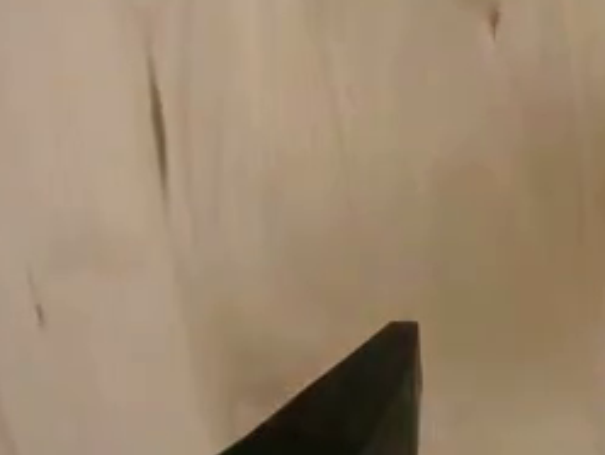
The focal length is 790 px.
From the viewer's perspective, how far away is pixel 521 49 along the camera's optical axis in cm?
20.5

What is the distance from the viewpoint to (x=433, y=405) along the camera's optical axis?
20.5 centimetres

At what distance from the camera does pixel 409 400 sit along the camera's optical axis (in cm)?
9.4

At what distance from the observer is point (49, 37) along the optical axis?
210mm

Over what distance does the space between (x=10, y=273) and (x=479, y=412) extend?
124mm

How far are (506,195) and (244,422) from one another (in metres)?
0.090

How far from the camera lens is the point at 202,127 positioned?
0.683ft

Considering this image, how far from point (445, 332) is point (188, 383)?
0.220ft

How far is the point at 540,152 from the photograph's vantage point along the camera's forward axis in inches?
8.06

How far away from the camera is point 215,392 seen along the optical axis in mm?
207

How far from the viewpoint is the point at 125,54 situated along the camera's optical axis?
20.9 cm

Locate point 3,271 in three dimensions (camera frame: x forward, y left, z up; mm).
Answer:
(210, 72, -11)

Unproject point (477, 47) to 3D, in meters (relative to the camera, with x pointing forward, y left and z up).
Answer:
(0.206, -0.047, 0.048)

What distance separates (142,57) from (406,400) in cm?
14.3

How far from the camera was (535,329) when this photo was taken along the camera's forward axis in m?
0.205

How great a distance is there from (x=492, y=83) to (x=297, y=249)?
6.8cm

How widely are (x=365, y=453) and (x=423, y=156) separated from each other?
14.0 cm

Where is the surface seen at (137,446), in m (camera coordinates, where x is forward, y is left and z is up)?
(0.208, 0.040, -0.055)
